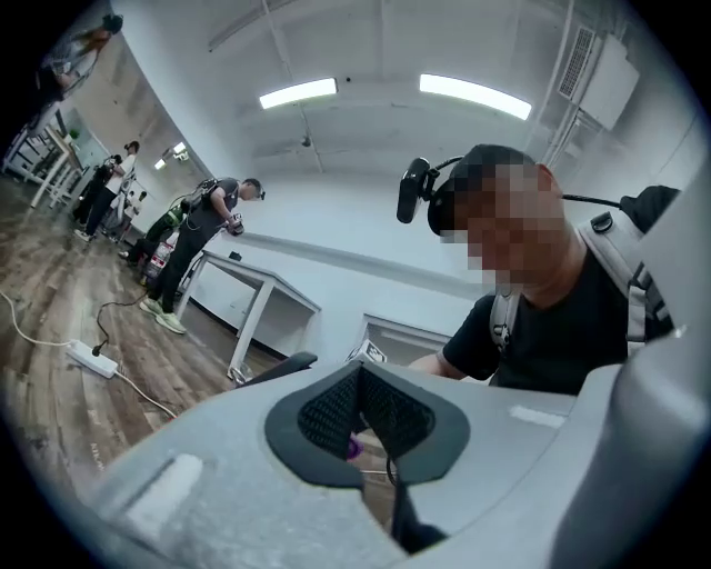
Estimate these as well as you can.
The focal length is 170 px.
The spot at 310,149 appears at a camera distance of 2.4 m.
The camera is separated from the spot at 223,169 by 2.4 m.
The camera depth at the spot at 473,293 is 1.7 m.
